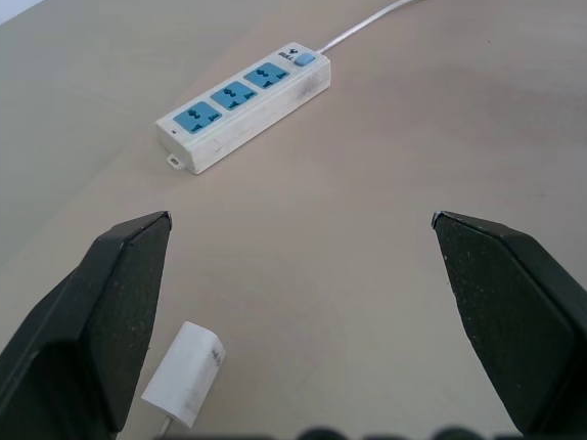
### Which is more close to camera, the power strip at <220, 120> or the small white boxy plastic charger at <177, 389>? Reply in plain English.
Looking at the power strip at <220, 120> and the small white boxy plastic charger at <177, 389>, the camera sits closer to the small white boxy plastic charger.

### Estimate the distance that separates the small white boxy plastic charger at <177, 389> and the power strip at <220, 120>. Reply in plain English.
The small white boxy plastic charger at <177, 389> and the power strip at <220, 120> sit about 21.7 cm from each other.

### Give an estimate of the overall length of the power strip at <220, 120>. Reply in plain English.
Based on the photo, the length of the power strip at <220, 120> is estimated at 17.4 cm.

